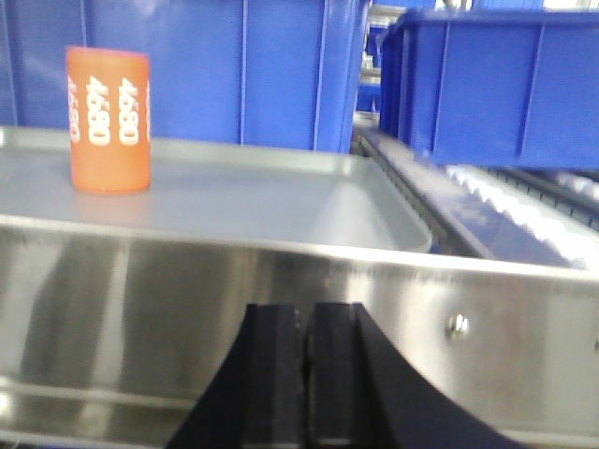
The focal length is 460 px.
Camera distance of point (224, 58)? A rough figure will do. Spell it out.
sixteen inches

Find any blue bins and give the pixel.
(235, 65)

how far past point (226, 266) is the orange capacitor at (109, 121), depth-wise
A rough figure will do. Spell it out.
three inches

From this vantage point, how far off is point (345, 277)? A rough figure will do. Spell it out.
seven inches

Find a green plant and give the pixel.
not in view

